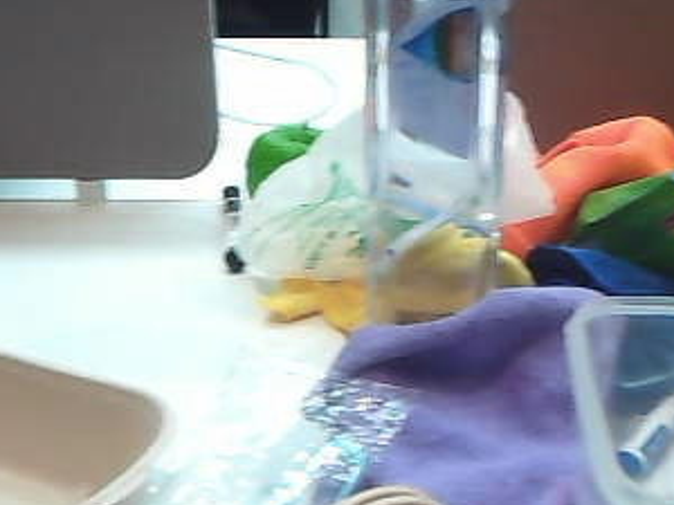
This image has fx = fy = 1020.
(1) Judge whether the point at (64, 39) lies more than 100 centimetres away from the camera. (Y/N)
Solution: N
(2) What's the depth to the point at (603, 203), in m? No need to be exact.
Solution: ~0.54 metres
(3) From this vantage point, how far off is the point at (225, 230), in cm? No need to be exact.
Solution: ~74 centimetres
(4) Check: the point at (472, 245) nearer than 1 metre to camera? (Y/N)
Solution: Y
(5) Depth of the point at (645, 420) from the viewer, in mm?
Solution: ~447 millimetres
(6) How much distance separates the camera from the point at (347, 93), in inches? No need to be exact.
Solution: ~45 inches
